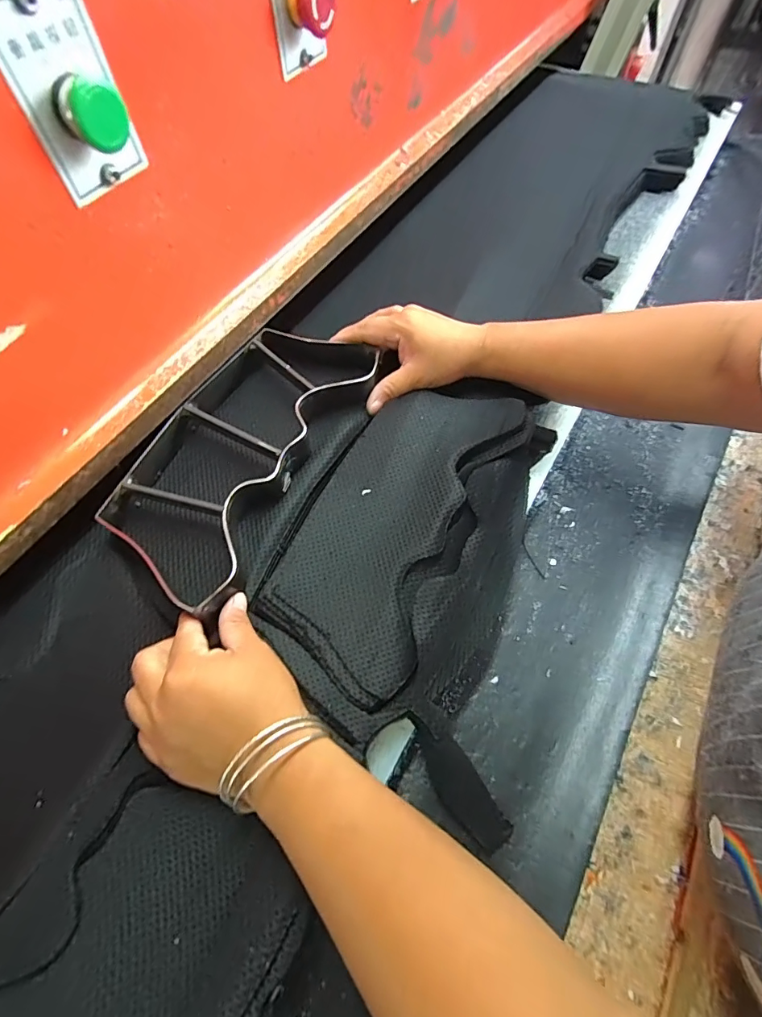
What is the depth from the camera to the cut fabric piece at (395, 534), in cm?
37.7
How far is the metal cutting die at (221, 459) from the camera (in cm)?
39.8
